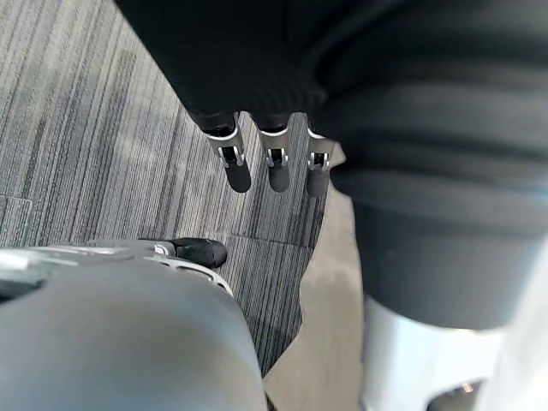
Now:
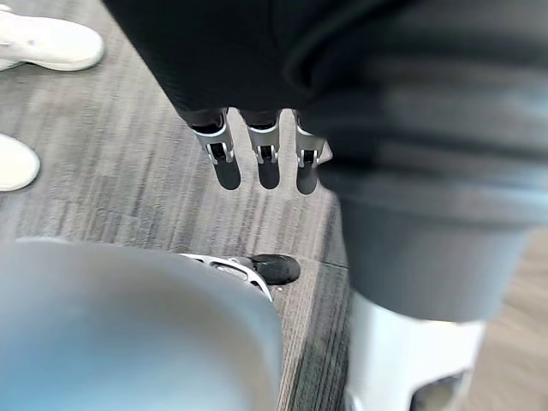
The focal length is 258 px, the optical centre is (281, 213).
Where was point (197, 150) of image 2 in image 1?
[95, 118]
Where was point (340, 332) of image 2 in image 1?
[271, 304]
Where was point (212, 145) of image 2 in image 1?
on the gripper
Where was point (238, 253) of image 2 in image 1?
[156, 235]
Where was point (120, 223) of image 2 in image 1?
[7, 207]
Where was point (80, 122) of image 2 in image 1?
out of view
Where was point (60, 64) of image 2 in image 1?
out of view
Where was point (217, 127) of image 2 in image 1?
on the gripper
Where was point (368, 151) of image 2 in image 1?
on the gripper
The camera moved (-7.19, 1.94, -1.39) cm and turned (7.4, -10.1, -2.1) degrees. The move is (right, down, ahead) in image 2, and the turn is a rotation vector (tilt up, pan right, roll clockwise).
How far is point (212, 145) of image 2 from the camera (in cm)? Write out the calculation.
In image 1: it moves with the camera, so can't triangulate
Estimated depth: about 14.6 cm
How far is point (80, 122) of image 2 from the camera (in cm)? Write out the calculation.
In image 1: out of view, so can't triangulate
Estimated depth: about 63.1 cm
